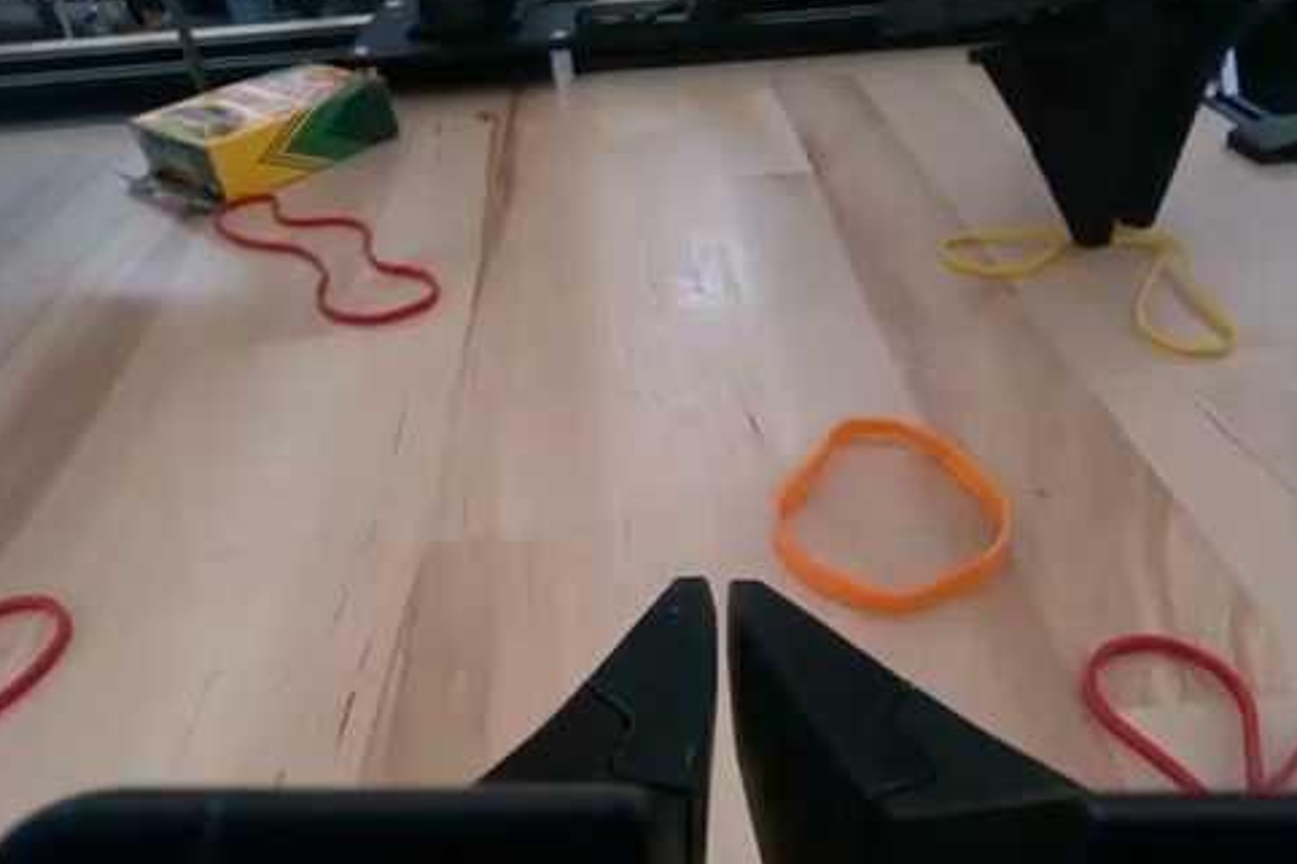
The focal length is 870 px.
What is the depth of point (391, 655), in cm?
19.1
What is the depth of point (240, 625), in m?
0.200
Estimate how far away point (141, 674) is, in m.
0.192
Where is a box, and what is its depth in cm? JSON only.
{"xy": [238, 141], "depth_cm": 37.7}
